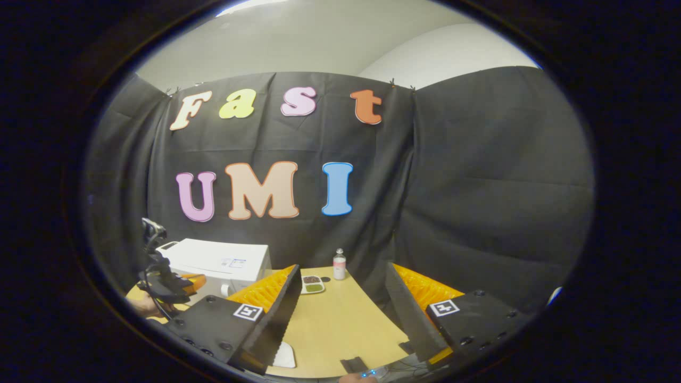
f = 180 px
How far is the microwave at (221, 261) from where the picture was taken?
~44.0cm
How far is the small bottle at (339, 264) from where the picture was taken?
~75.8cm
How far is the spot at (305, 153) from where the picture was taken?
~85.1cm
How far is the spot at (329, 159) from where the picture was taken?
~88.8cm
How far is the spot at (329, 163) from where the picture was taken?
~88.8cm
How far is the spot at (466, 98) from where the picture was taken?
~54.3cm
